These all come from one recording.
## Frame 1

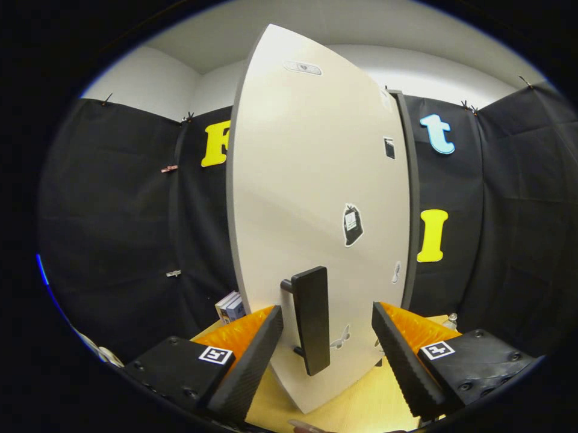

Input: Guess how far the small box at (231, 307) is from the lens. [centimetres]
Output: 59.5
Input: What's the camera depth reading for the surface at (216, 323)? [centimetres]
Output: 78.7
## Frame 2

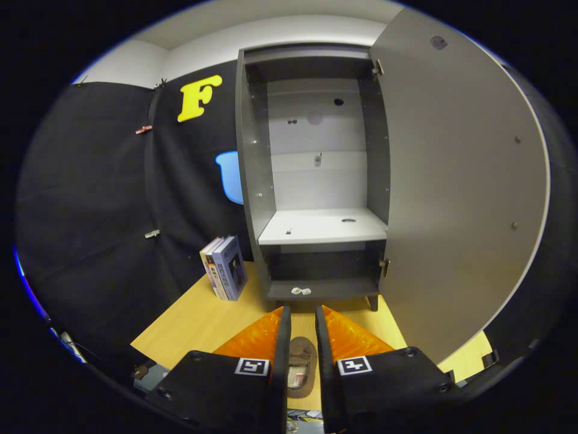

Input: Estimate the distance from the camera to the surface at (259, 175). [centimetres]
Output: 53.1
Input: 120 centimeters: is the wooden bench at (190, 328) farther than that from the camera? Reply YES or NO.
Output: NO
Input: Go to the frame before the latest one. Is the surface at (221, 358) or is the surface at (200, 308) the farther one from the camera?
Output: surface at (200, 308)
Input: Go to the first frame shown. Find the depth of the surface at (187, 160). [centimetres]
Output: 100.8
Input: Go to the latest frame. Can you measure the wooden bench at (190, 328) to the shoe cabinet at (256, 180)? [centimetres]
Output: 59.5
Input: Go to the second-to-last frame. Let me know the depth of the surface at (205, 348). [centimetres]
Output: 7.1
